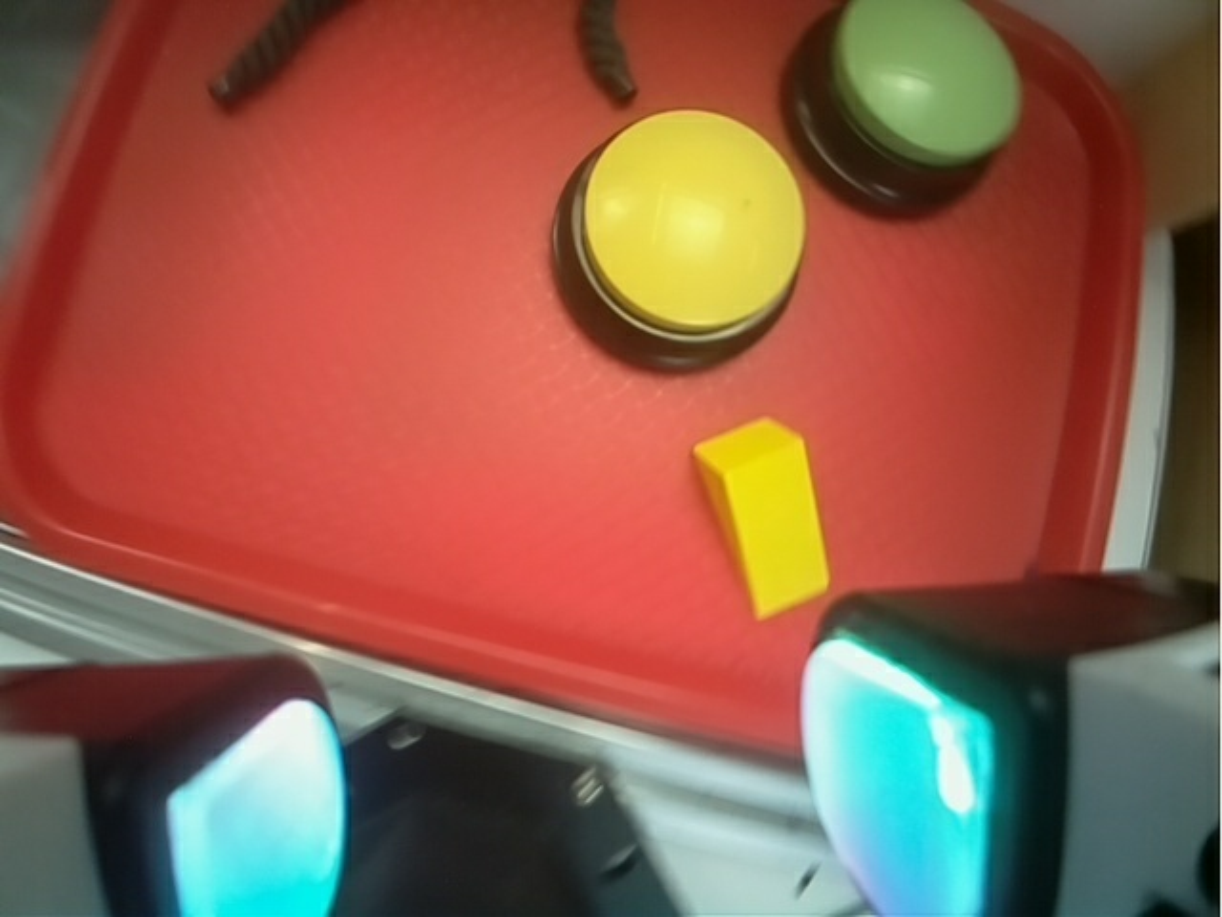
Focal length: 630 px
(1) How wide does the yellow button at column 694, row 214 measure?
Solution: 6.9 centimeters
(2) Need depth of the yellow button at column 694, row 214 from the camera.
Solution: 19.2 centimeters
